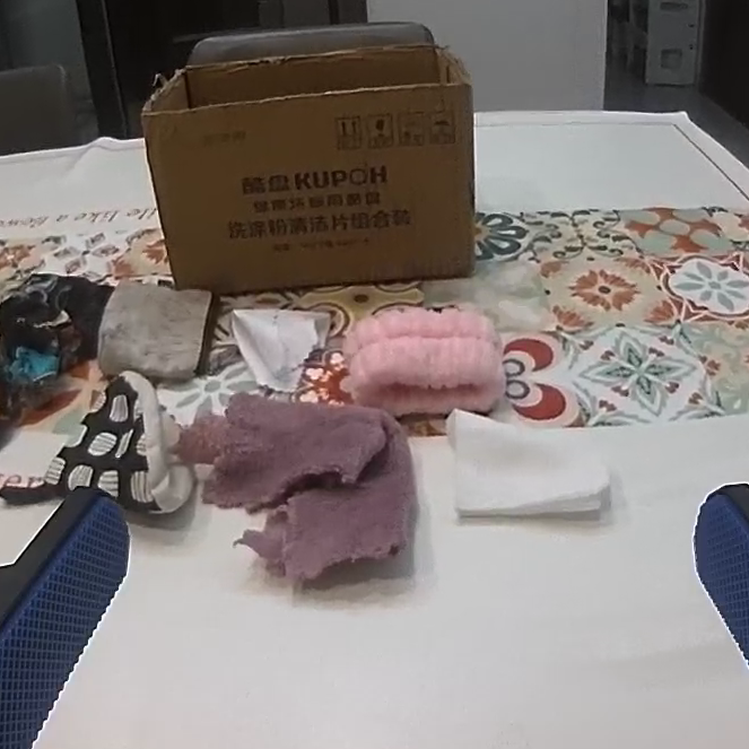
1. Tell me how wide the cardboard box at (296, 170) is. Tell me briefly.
It measures about 22.8 cm.
